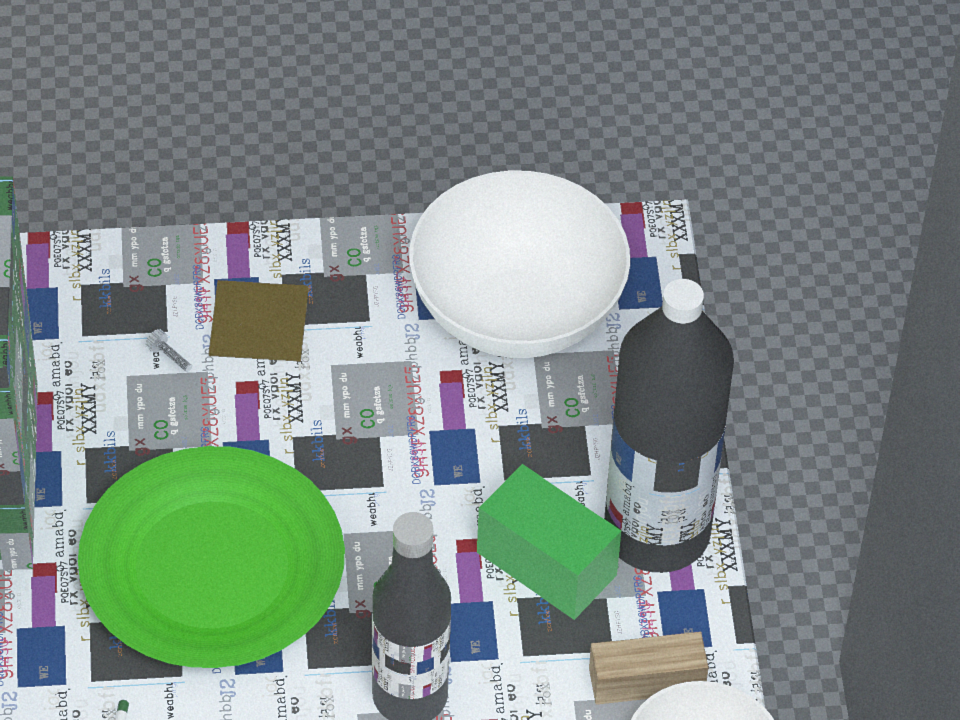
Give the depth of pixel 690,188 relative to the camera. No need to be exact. Somewhere near 14 feet.
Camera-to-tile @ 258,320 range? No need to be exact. About 10 feet from the camera.
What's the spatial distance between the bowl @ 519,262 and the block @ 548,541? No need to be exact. Somewhere around 1 foot.
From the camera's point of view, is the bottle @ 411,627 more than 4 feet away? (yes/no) Yes.
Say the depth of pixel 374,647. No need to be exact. Depth: 9 feet.
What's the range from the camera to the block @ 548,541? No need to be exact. 10 feet.
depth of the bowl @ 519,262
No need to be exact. 10 feet from the camera.
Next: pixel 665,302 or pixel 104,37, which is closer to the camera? That's pixel 665,302.
